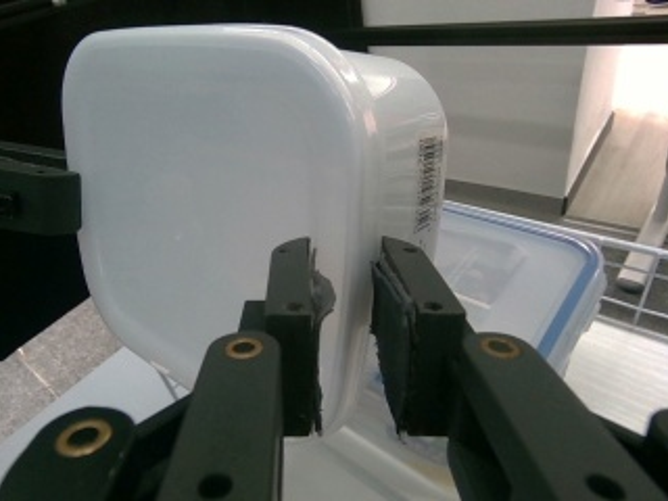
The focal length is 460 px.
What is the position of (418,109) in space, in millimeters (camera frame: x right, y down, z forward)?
(22, -38, 123)

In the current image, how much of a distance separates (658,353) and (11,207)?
1.000 ft

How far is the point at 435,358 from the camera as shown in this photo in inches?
2.94

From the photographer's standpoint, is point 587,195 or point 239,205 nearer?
point 239,205

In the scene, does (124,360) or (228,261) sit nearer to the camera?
(228,261)

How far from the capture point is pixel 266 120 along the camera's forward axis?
11.5 centimetres

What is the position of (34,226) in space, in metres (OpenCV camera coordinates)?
(-0.110, -0.009, 0.159)

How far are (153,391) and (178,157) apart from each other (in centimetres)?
46.0

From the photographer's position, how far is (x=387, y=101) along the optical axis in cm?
11.0

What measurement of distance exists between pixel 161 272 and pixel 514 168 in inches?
68.41

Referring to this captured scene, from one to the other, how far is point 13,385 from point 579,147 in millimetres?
2232

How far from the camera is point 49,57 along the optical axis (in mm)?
980

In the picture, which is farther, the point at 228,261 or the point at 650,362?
the point at 650,362

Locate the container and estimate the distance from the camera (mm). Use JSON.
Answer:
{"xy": [207, 178], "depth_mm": 141}

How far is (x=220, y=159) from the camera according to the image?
0.134 meters

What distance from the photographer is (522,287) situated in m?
0.205

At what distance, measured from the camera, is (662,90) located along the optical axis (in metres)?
2.276

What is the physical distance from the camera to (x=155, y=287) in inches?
6.79
